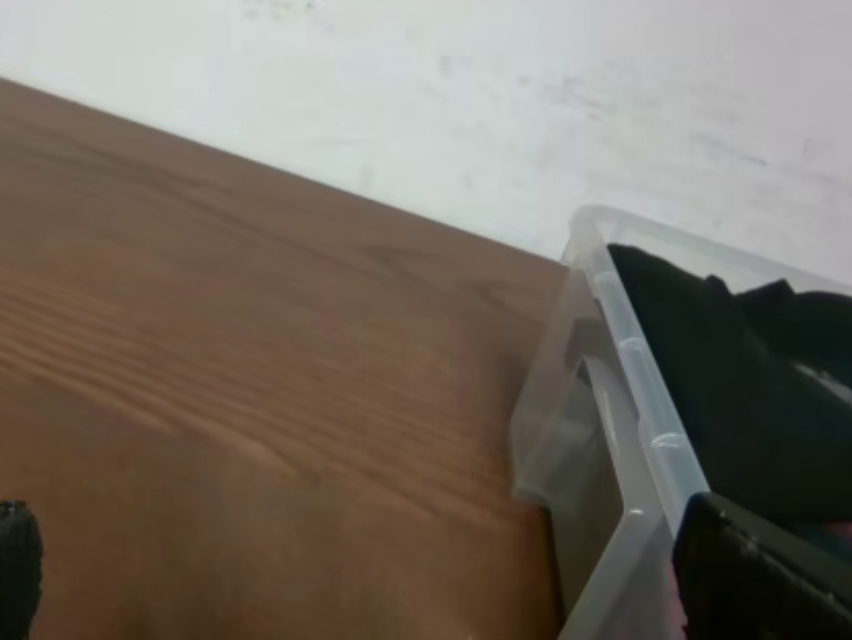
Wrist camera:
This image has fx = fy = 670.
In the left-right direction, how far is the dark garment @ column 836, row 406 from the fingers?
18.8 cm to the right
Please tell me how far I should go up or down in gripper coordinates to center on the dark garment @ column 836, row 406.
7.6 cm down
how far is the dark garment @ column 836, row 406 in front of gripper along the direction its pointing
13.7 cm
